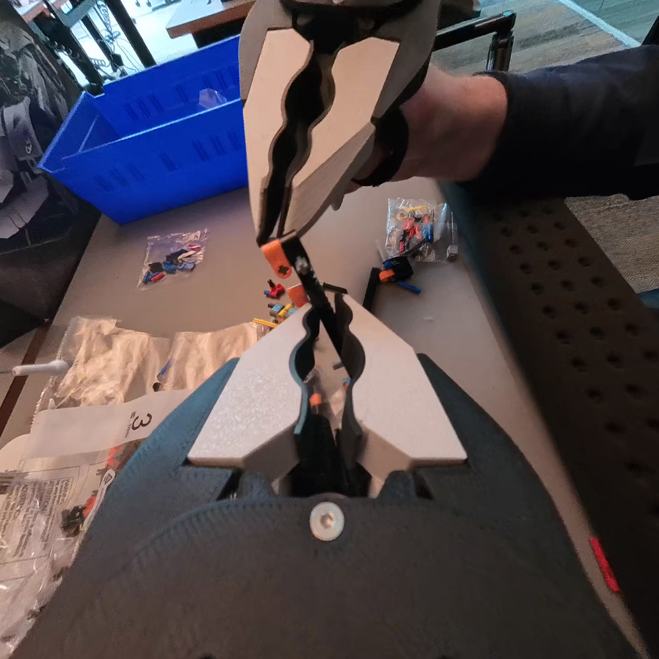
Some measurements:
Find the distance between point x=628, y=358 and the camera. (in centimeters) 18.9
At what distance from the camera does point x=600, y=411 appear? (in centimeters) 17.7
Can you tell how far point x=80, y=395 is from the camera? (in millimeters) 268
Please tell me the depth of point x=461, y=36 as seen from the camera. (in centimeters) 37.7
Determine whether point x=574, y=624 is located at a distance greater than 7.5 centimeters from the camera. no
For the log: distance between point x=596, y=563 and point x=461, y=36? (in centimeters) 57.9
